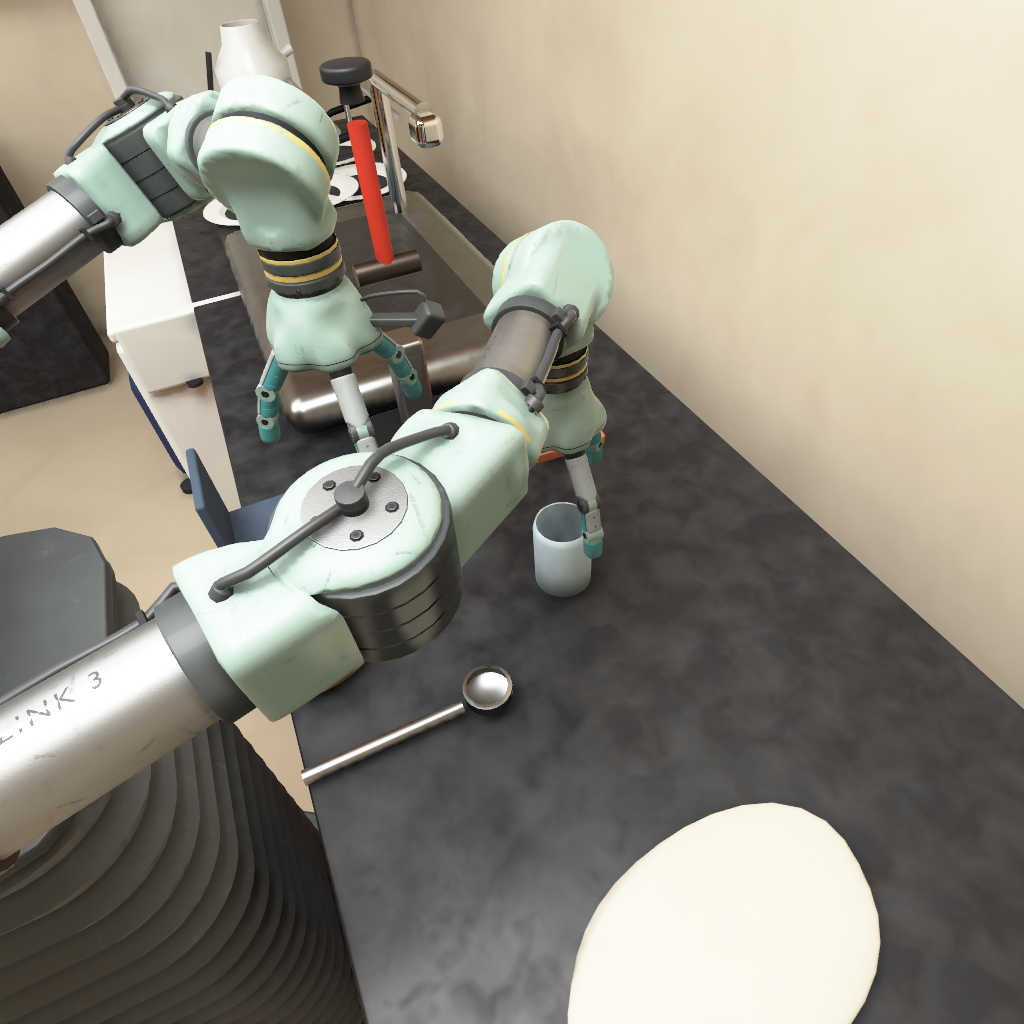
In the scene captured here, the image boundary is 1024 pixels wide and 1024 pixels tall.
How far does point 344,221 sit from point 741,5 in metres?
0.87

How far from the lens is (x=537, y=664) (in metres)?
0.73

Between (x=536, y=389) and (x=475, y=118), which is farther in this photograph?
(x=475, y=118)

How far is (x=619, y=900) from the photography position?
21.56 inches

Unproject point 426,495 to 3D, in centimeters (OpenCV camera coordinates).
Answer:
(-4.3, -0.8, 33.2)

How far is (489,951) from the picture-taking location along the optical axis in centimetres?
54.6

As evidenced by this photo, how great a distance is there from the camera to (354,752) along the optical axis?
656mm

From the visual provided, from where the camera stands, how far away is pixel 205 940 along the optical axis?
0.61 metres

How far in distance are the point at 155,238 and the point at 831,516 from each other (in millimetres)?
1713

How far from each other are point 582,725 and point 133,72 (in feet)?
10.20

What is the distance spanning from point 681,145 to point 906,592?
874 millimetres

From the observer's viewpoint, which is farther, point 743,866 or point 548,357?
point 743,866

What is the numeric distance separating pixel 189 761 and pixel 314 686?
1.152 ft

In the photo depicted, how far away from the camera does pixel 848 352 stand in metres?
1.01

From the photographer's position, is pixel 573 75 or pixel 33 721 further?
pixel 573 75

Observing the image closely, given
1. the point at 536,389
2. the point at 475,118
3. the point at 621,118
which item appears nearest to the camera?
the point at 536,389

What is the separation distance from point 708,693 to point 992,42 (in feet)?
2.47

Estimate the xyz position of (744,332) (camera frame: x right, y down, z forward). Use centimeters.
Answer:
(43.0, -33.2, 121.2)

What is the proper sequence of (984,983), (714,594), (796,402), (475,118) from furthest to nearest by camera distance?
(475,118) > (796,402) > (714,594) > (984,983)

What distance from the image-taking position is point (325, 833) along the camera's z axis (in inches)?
24.37

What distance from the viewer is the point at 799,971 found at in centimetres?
50.3

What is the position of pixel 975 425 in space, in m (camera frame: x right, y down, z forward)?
(0.609, -0.114, 0.862)

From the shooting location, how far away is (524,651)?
2.435 ft
